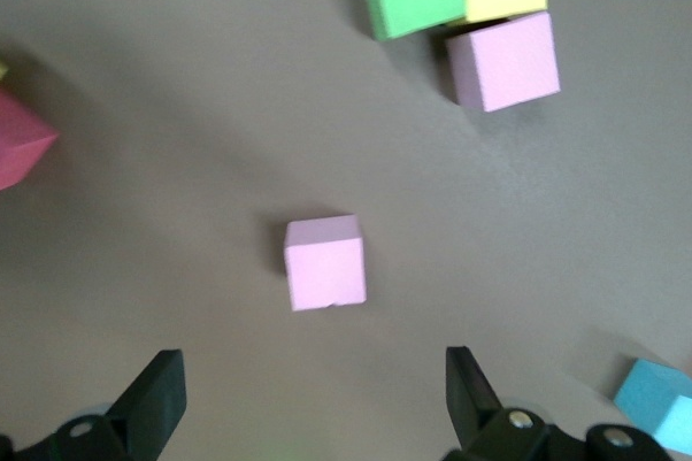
**Where should a robot be, left or right of the red block seen at <12, 137>, to pull it away from the side edge of the picture it's nearest?**
Right.

**A tool is carried from the red block seen at <12, 137> straight over to the pink block seen at <505, 63>. Does it head left or right in the picture?**
Right.

